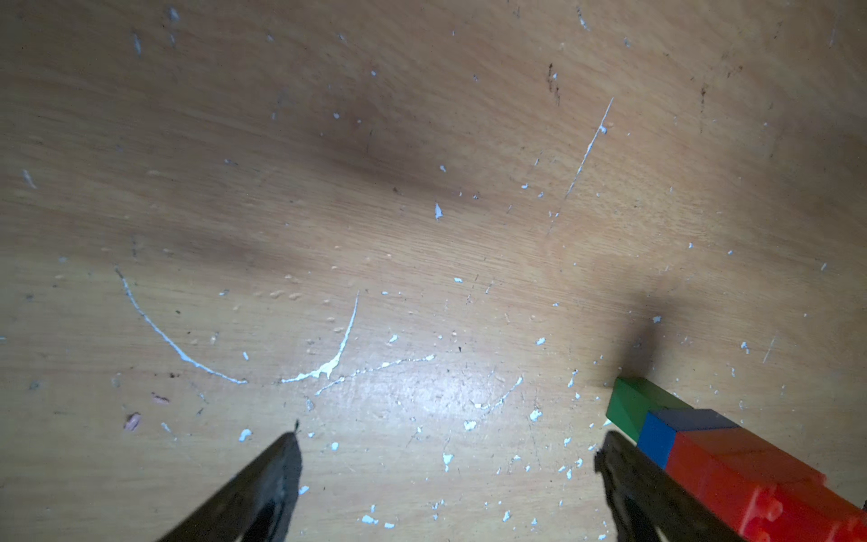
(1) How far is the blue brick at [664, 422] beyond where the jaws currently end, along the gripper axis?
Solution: It's 6.4 cm.
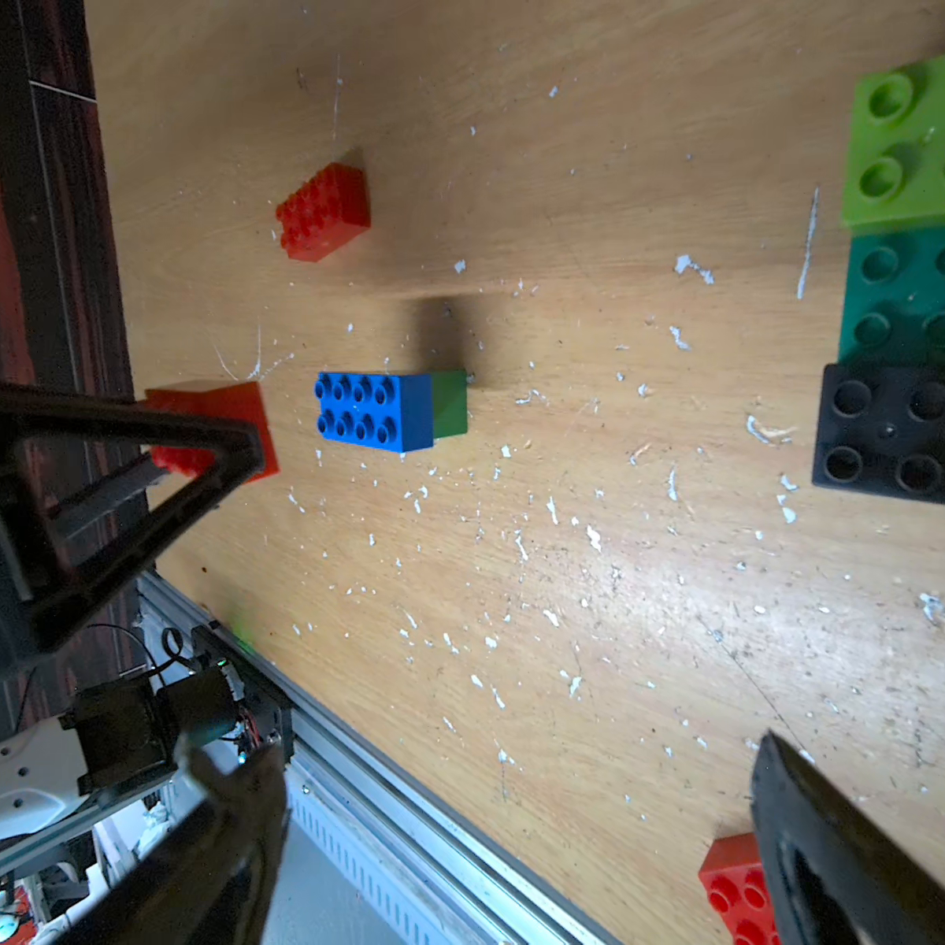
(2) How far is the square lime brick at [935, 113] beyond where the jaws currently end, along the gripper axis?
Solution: It's 7.7 cm.
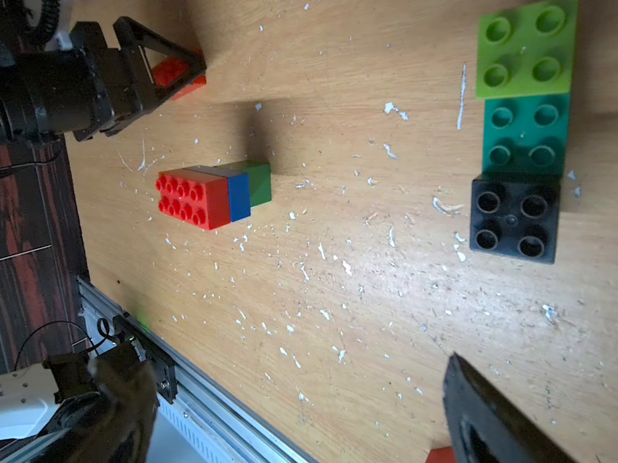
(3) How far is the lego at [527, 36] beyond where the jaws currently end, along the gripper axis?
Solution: It's 7.3 cm.
